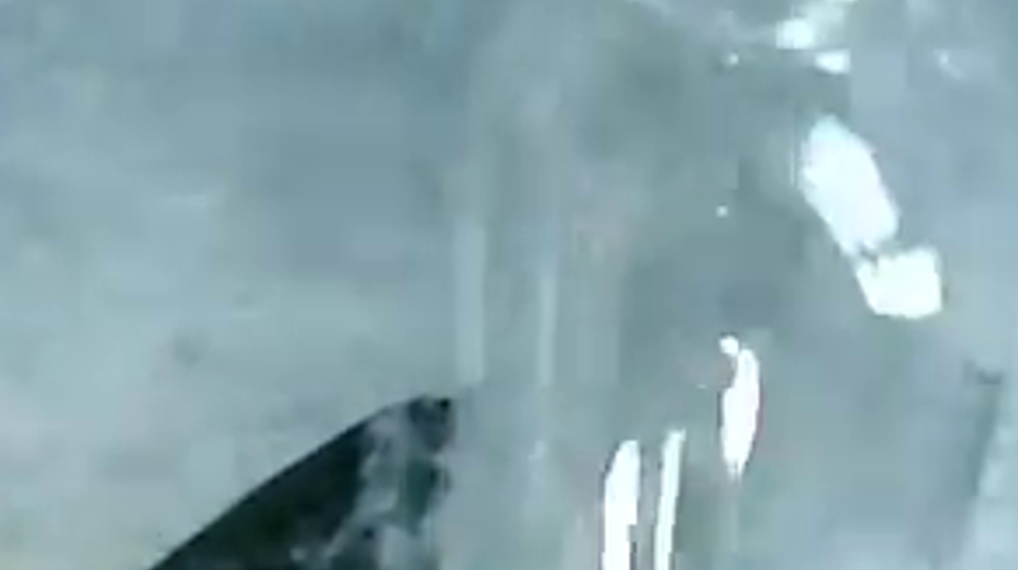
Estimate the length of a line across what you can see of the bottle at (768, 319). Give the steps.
Actual size ≈ 4.4 cm
Opposite edges: (459, 306), (972, 329)
Apparent size = √((972 - 459)² + (329 - 306)²) = 514 px
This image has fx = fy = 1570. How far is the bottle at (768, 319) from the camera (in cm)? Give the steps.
Depth = focal length × actual size / apparent size = 1570 × 4.4 / 514 = 13.4 cm
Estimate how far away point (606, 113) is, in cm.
12.5
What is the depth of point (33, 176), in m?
0.139
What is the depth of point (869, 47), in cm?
12.3
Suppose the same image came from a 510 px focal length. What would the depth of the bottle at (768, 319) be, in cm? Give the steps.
Depth = focal length × actual size / apparent size = 510 × 4.4 / 514 = 4.4 cm
